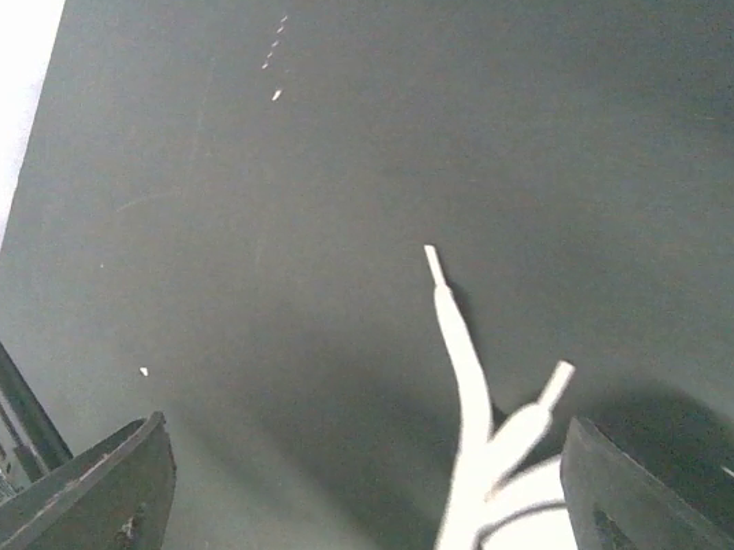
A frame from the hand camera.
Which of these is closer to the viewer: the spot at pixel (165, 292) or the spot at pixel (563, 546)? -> The spot at pixel (563, 546).
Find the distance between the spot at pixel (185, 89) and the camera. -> Approx. 33.9 centimeters.
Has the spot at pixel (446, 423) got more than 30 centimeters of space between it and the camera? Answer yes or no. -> No.
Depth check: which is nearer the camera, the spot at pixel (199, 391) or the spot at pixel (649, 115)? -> The spot at pixel (649, 115).
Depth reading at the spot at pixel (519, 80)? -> Approx. 21.6 centimeters.
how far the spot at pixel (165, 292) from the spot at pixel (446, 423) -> Approx. 20.8 centimeters.
